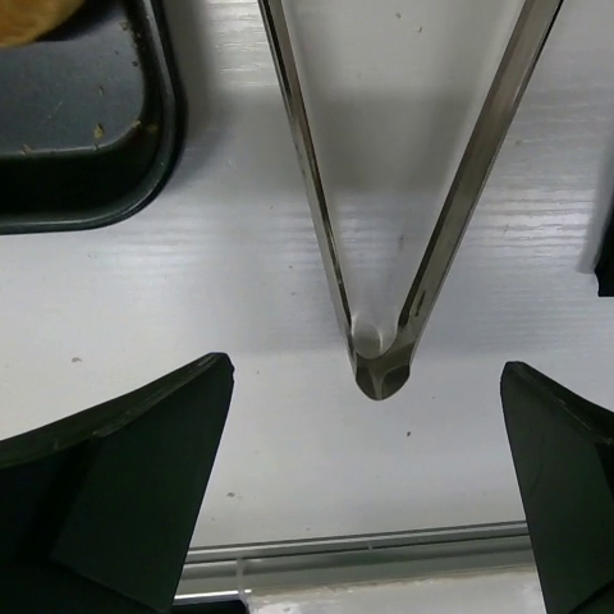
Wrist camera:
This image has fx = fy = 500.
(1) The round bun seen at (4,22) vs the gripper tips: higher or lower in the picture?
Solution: higher
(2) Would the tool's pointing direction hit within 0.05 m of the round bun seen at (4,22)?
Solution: no
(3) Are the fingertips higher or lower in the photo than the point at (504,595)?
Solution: higher
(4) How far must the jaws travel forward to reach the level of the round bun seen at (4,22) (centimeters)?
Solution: 3.6 cm
